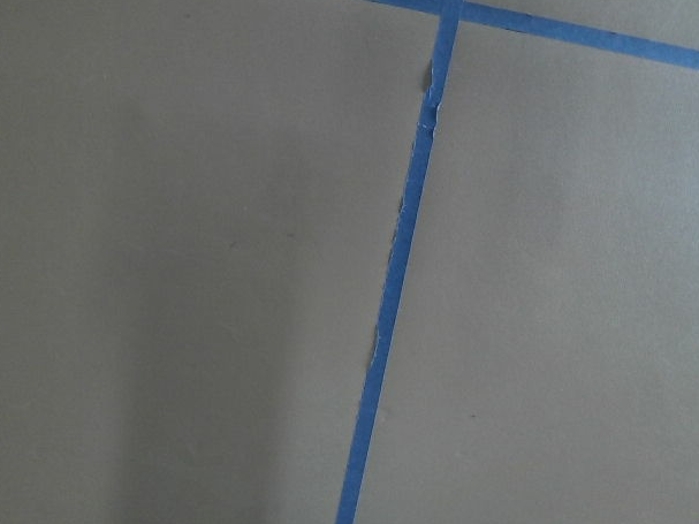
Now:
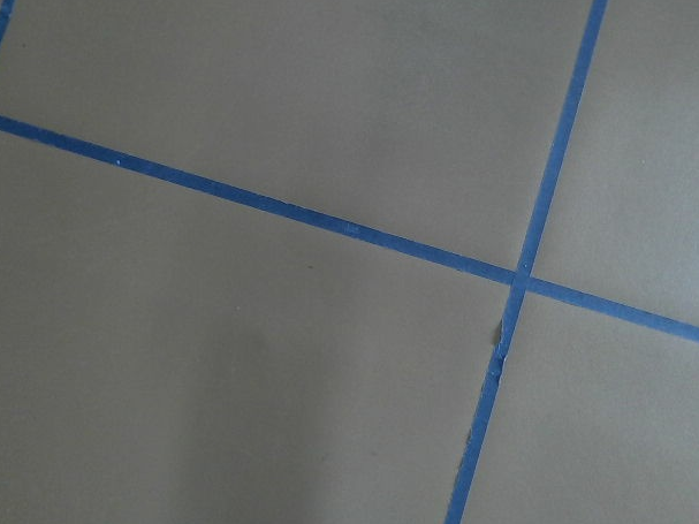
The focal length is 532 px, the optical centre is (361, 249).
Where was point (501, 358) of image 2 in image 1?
[434, 107]
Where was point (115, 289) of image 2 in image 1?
out of view
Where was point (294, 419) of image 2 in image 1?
[191, 203]
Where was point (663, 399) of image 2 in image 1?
[634, 138]
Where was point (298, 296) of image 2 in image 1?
[178, 54]
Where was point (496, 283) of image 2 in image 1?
[422, 14]
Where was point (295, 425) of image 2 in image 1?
[193, 210]
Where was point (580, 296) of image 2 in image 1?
[527, 20]
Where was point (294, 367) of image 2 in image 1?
[184, 142]
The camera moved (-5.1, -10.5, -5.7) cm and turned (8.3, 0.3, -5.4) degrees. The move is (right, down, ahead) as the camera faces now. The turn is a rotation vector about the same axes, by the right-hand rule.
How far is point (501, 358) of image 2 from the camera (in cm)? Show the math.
In image 1: (434, 107)
Lens distortion: small
Without the rotation = (434, 107) rotated by (-8.3, -0.3, 5.4) degrees = (438, 194)
Parallax in y = 194 - 358 = -164 px
Pixels from centre = 194 - 249 = -55 px
Depth = (focal length * move down - pixels from centre * move ahead) / parallax = (532 * (-10.5) - (-55) * (-5.7)) / (-164) = (-5586 - 313.5) / (-164) = -5899.5 / (-164) = 36.0 cm
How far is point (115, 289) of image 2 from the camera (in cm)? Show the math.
In image 1: out of view, so can't triangulate
Depth ~ 36.2 cm
